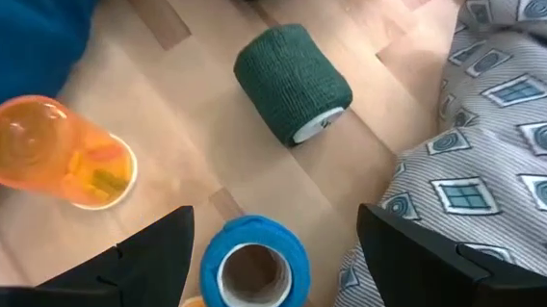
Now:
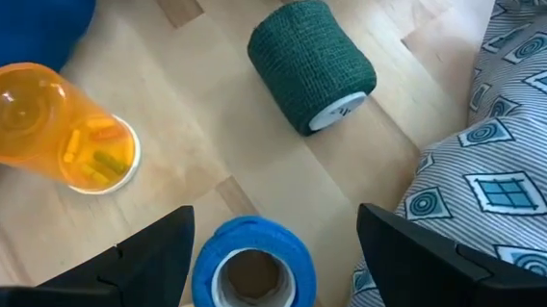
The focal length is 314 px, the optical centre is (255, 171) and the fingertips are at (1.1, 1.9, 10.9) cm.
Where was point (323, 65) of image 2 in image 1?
[302, 85]
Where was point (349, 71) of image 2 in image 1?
[326, 90]
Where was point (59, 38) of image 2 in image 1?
[55, 64]
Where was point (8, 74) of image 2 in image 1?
[16, 107]
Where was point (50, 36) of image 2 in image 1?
[47, 62]
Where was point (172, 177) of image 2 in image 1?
[168, 190]
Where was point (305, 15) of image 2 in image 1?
[286, 40]
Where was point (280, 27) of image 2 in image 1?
[263, 51]
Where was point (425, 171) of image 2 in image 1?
[398, 178]
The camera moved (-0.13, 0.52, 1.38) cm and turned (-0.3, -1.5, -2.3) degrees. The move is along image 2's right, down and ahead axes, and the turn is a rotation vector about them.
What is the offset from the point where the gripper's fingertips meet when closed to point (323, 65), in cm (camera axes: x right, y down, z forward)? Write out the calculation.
In image 1: (302, 85)
Lens distortion: small
Without the rotation = (302, 85) rotated by (0.3, 1.5, 2.3) degrees = (314, 85)
Shift in y = 85 - 65 = 20 px
Pixels from centre = 85 - 171 = -86 px
Depth = (focal length * move down - pixels from centre * move ahead) / shift = (314 * 0.52 - (-86) * 1.38) / 20 = (163.28 - (-118.68)) / 20 = 281.96 / 20 = 14.1 cm
Right of the camera = (x - centre x) * depth / focal length = (323 - 255) * 14.1 / 314 = 3.1 cm
Down from the camera = (y - centre y) * depth / focal length = (65 - 171) * 14.1 / 314 = -4.8 cm
Offset = (right, down, depth) - fingertips = (3.1, -4.8, 14.1) - (1.1, 1.9, 10.9) = (2.0, -6.7, 3.2) cm
Would closing now pinch that exact spot? no
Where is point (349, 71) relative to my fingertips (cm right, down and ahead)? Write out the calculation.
In image 1: (326, 90)
Lens distortion: small
Without the rotation = (326, 90) rotated by (0.3, 1.5, 2.3) degrees = (338, 91)
Shift in y = 91 - 71 = 20 px
Pixels from centre = 91 - 171 = -80 px
Depth = (focal length * move down - pixels from centre * move ahead) / shift = (314 * 0.52 - (-80) * 1.38) / 20 = (163.28 - (-110.4)) / 20 = 273.68 / 20 = 13.7 cm
Right of the camera = (x - centre x) * depth / focal length = (349 - 255) * 13.7 / 314 = 4.1 cm
Down from the camera = (y - centre y) * depth / focal length = (71 - 171) * 13.7 / 314 = -4.4 cm
Offset = (right, down, depth) - fingertips = (4.1, -4.4, 13.7) - (1.1, 1.9, 10.9) = (3.0, -6.3, 2.8) cm
Would closing now pinch that exact spot? no
